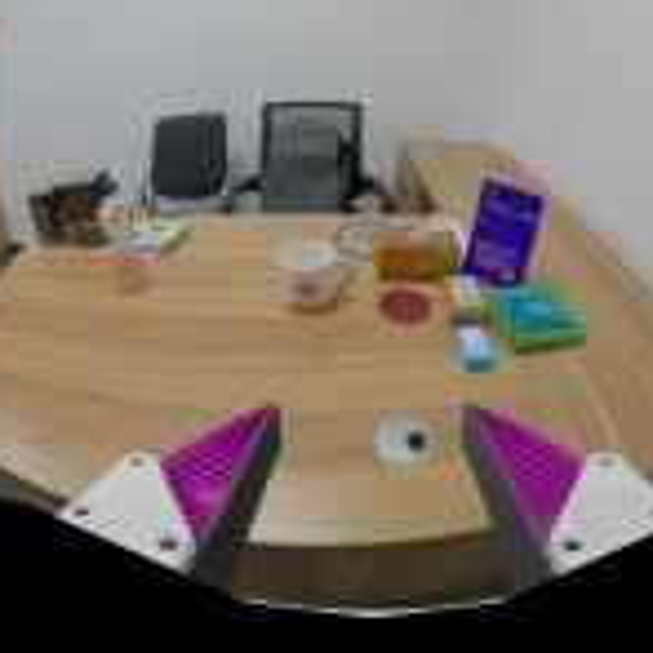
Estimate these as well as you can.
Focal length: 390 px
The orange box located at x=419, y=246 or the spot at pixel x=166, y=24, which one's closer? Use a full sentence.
In the depth comparison of the spot at pixel x=166, y=24 and the orange box located at x=419, y=246, the closer one is the orange box located at x=419, y=246.
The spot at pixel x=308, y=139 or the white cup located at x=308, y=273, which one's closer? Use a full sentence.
In the depth comparison of the white cup located at x=308, y=273 and the spot at pixel x=308, y=139, the closer one is the white cup located at x=308, y=273.
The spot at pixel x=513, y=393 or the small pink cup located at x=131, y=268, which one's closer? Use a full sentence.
In the depth comparison of the small pink cup located at x=131, y=268 and the spot at pixel x=513, y=393, the closer one is the spot at pixel x=513, y=393.
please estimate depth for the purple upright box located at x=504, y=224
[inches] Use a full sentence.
The purple upright box located at x=504, y=224 appears at a camera distance of 24.8 in.
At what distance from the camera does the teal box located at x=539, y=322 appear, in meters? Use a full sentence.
The camera is separated from the teal box located at x=539, y=322 by 0.566 m.
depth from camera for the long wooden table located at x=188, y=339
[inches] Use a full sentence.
The distance between the lens and the long wooden table located at x=188, y=339 is 23.2 in.
